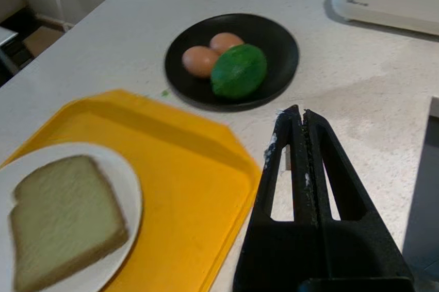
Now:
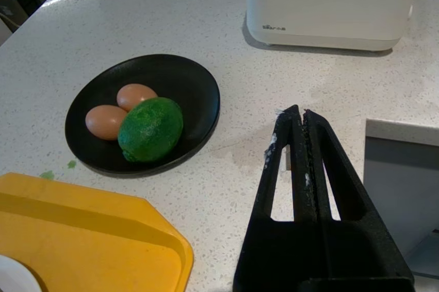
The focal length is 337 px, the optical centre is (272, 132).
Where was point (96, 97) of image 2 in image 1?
[192, 41]
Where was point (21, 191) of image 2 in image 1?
[128, 103]
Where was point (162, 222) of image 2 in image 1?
[240, 146]
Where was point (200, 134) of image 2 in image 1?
[278, 84]
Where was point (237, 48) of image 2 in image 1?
[317, 19]
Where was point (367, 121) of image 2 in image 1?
[432, 99]
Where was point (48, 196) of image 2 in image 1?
[148, 111]
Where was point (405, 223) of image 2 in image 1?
out of view
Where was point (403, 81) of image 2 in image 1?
out of view
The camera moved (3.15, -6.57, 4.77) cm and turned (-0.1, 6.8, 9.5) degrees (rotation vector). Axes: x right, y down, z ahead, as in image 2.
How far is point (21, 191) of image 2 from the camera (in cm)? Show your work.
In image 1: (128, 103)
Lens distortion: small
With the camera's turn undone = (128, 103) rotated by (0.1, -6.8, -9.5) degrees = (75, 130)
Shift in y = 130 - 191 = -61 px
Pixels from centre = 130 - 132 = -2 px
Depth = (focal length * move down - pixels from centre * move ahead) / shift = (337 * (-6.57) - (-2) * 4.77) / (-61) = (-2214.09 - (-9.54)) / (-61) = -2204.55 / (-61) = 36.1 cm
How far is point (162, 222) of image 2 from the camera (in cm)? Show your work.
In image 1: (240, 146)
Lens distortion: small
With the camera's turn undone = (240, 146) rotated by (0.1, -6.8, -9.5) degrees = (202, 154)
Shift in y = 154 - 222 = -68 px
Pixels from centre = 154 - 132 = 22 px
Depth = (focal length * move down - pixels from centre * move ahead) / shift = (337 * (-6.57) - 22 * 4.77) / (-68) = (-2214.09 - 104.94) / (-68) = -2319.03 / (-68) = 34.1 cm
